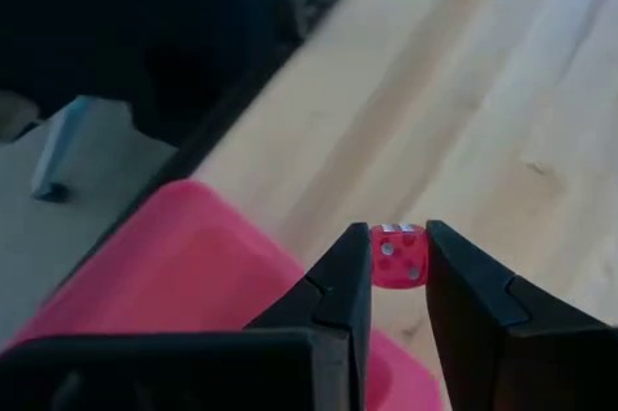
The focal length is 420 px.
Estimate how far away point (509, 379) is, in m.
0.058
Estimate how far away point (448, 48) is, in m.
0.344
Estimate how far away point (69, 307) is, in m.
0.218
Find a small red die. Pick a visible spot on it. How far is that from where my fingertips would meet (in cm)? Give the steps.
Where the fingertips would meet: at (406, 247), depth ≈ 10.9 cm
Small red die: at (400, 239), depth ≈ 10.4 cm
Forward = object depth − fingertip depth = 10.4 − 10.9 = -0.5 cm
Right of the fingertips ≈ -0.2 cm
Down from the fingertips ≈ -0.3 cm
Straight-line distance = √(forward² + right² + down²) = √((-0.5)² + (-0.2)² + (-0.3)²) = 0.6 cm
